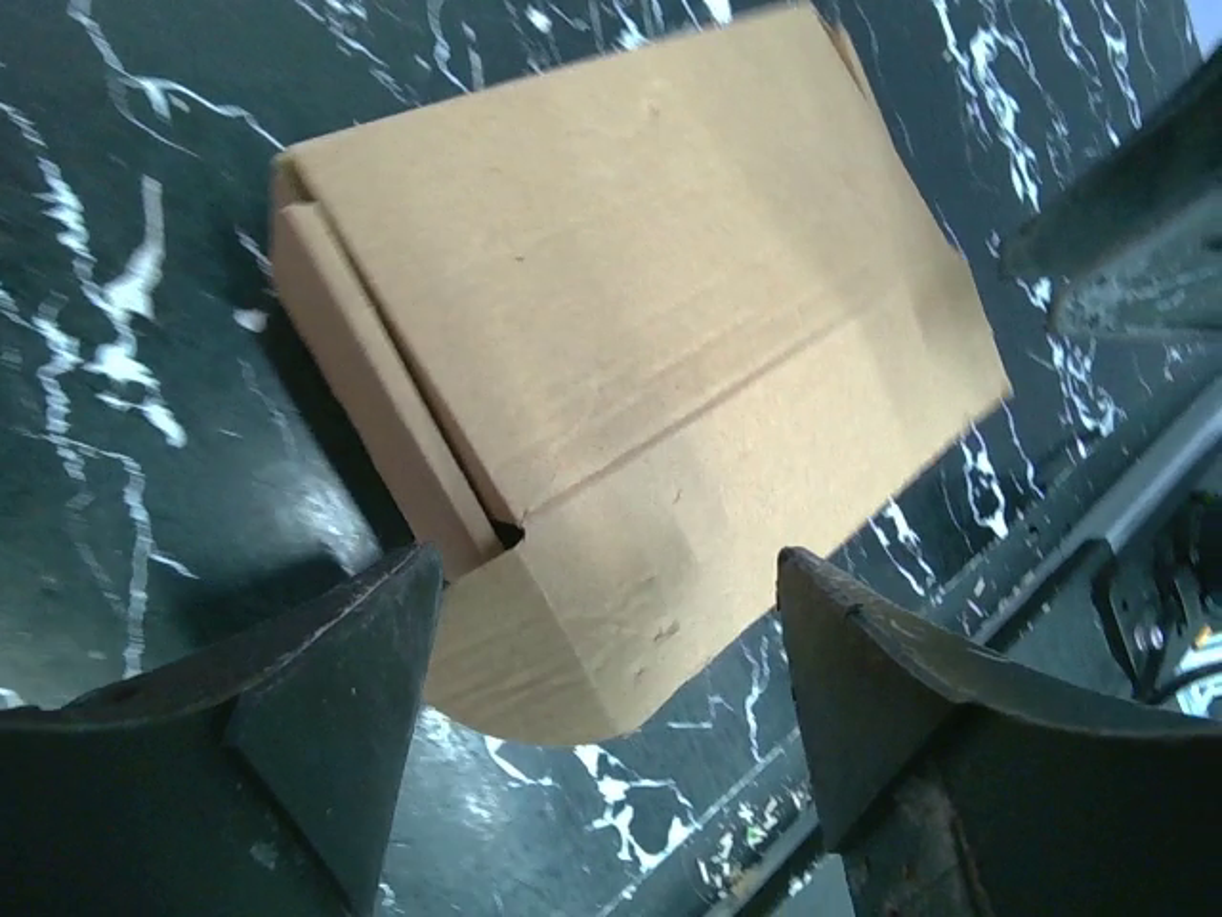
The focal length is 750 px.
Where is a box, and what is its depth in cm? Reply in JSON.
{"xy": [638, 310], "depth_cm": 17.7}
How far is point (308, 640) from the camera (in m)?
0.092
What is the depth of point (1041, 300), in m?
0.372
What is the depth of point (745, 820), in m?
0.271
